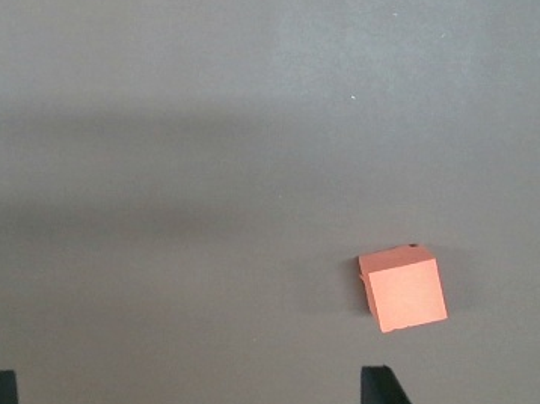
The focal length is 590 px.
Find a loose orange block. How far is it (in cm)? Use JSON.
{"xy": [403, 288], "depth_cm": 52.9}
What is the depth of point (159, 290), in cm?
60.7
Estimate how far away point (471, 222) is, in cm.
57.5
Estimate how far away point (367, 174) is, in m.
0.575
